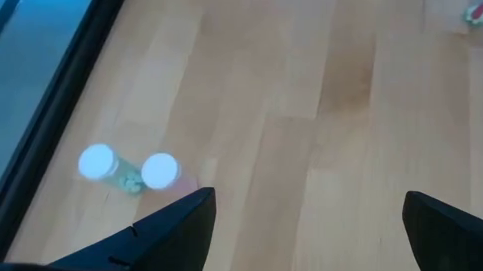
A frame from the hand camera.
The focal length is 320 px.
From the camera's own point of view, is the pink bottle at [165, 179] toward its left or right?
Left.

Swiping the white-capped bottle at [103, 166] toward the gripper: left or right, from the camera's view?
Right.

